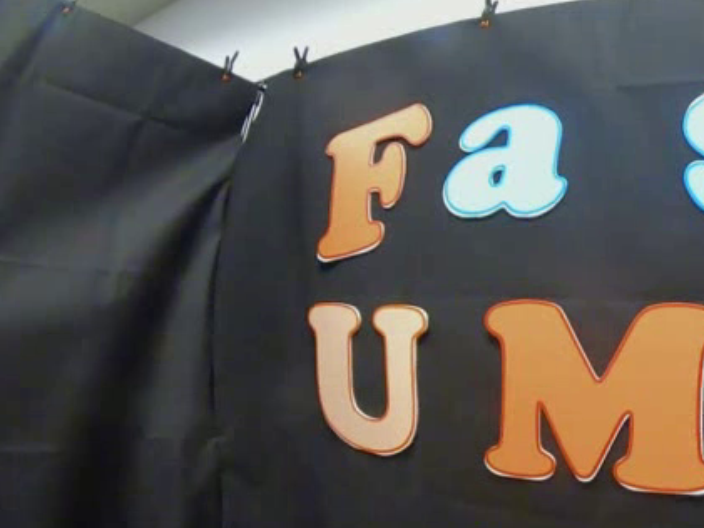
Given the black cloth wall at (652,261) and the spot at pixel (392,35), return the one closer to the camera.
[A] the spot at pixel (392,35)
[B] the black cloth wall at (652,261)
[B] the black cloth wall at (652,261)
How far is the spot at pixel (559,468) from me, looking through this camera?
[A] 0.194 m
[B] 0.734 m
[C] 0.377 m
[B] 0.734 m
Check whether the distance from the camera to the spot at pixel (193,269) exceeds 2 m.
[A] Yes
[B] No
[B] No
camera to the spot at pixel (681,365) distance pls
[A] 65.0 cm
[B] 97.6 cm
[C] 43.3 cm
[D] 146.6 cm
[A] 65.0 cm
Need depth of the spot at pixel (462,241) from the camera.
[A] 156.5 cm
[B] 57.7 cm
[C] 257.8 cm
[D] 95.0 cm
[D] 95.0 cm
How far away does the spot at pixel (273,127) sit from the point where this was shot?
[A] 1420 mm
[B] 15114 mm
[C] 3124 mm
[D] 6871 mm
[A] 1420 mm
